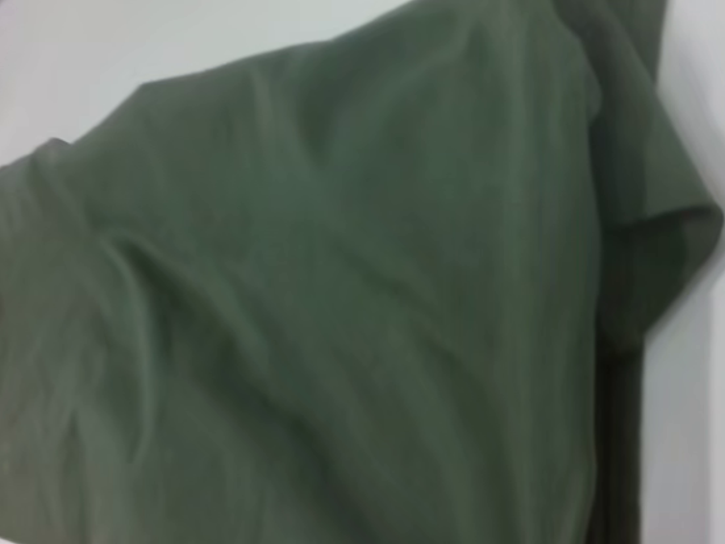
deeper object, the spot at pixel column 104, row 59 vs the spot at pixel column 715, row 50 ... The spot at pixel column 104, row 59.
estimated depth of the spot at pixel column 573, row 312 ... 22.1cm.
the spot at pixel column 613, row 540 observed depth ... 20.4cm.
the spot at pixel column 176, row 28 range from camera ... 50.9cm.
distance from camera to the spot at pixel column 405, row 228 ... 26.9cm.
